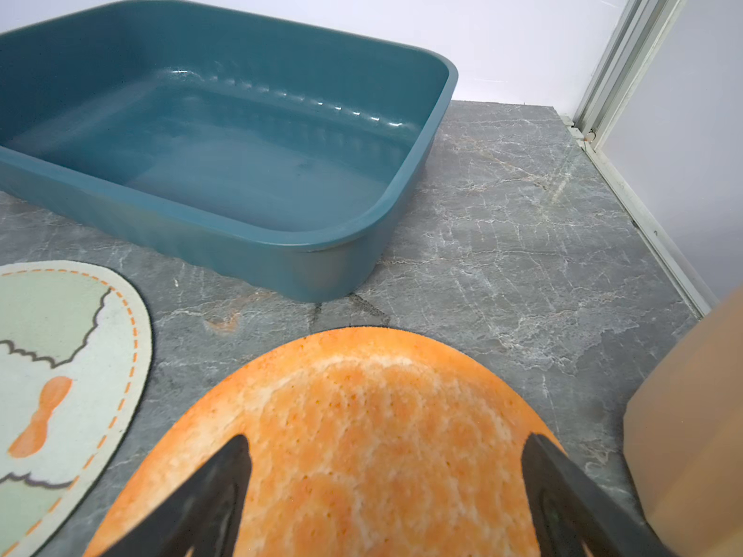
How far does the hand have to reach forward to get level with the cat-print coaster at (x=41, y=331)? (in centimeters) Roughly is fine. 9 cm more.
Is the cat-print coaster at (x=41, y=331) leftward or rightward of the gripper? Left, that's it.
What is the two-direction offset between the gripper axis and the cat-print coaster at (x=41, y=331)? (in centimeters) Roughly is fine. Move the gripper 20 cm to the left and 2 cm down.
